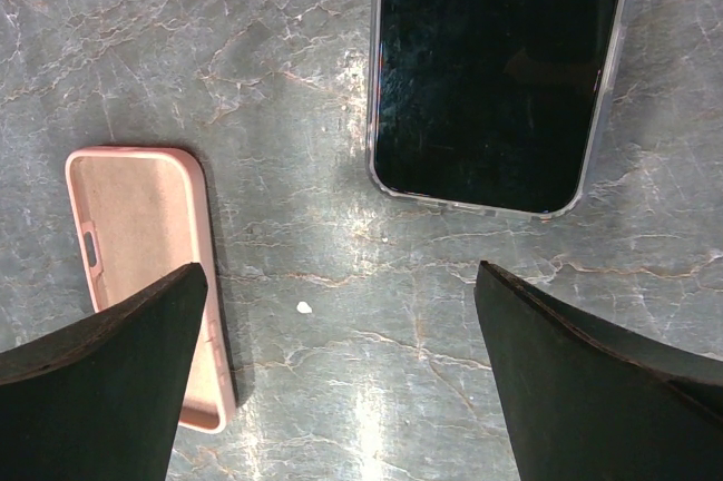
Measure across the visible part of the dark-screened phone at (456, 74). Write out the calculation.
Physical size ≈ 7.6 cm
Edge pixels: (369, 69), (611, 85)
Size in the image = √((611 − 369)² + (85 − 69)²) = 243 px
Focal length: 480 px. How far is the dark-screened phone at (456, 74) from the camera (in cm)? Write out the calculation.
Distance = focal length × physical size / size in the image = 480 × 7.6 / 243 = 15.0 cm
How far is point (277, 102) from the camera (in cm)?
19.2
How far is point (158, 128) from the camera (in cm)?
21.8
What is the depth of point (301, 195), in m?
0.202
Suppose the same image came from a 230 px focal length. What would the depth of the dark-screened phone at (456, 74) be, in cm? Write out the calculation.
Distance = focal length × physical size / size in the image = 230 × 7.6 / 243 = 7.2 cm
